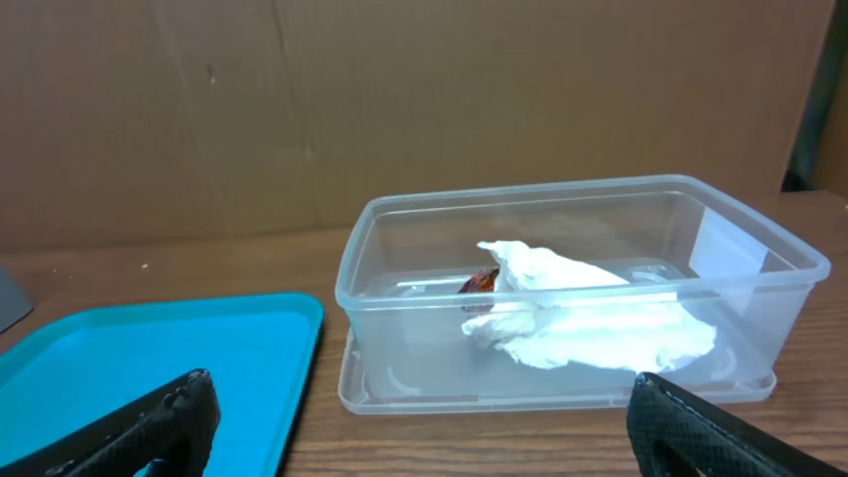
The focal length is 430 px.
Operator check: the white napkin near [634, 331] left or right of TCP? Right, that's it.
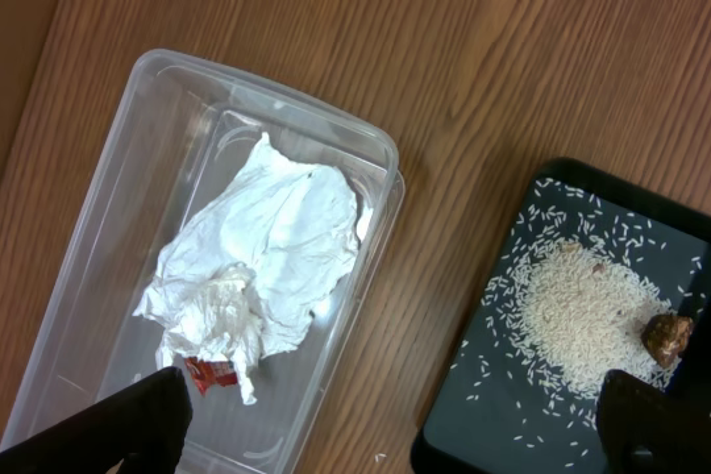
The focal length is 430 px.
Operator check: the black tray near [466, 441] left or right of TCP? Right, that's it.
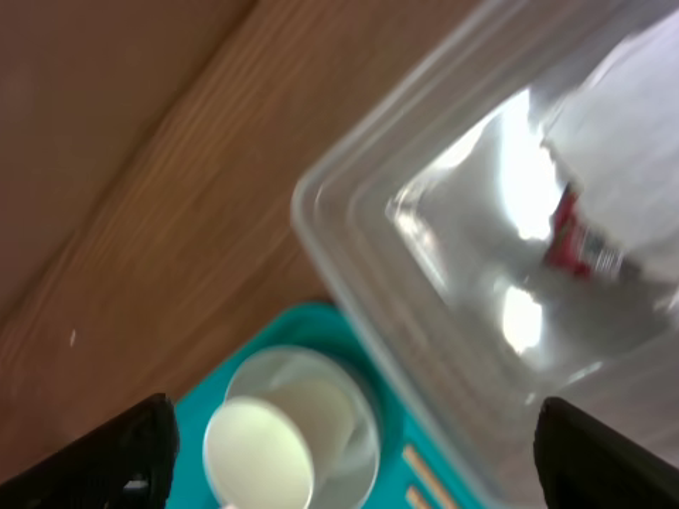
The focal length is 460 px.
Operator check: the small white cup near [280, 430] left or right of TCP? Left, that's it.
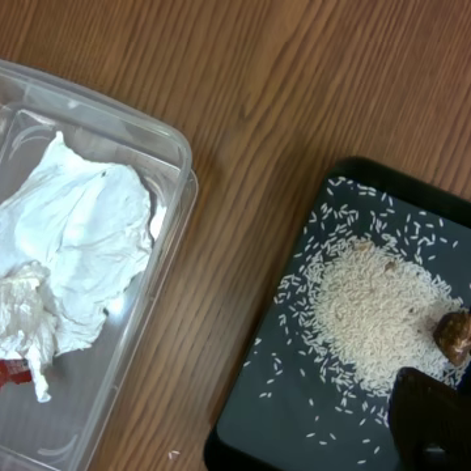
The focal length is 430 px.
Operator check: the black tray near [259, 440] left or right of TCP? Right, that's it.
